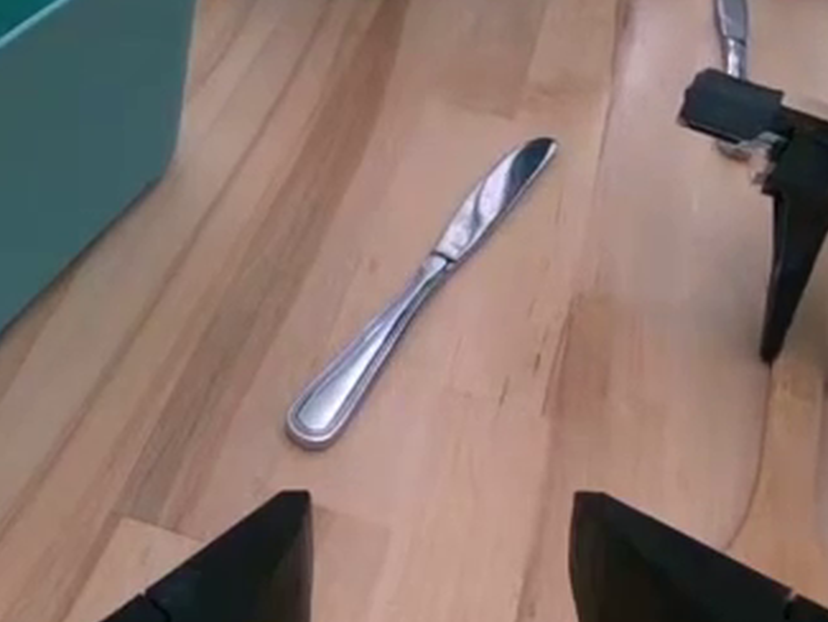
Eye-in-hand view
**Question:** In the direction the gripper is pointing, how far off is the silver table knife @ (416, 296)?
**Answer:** about 9.1 in

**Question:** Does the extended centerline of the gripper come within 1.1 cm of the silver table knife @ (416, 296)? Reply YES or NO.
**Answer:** NO

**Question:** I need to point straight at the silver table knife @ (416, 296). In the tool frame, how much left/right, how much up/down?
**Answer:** 0.3 in right and 0.9 in down

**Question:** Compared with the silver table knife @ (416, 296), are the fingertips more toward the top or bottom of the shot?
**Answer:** bottom

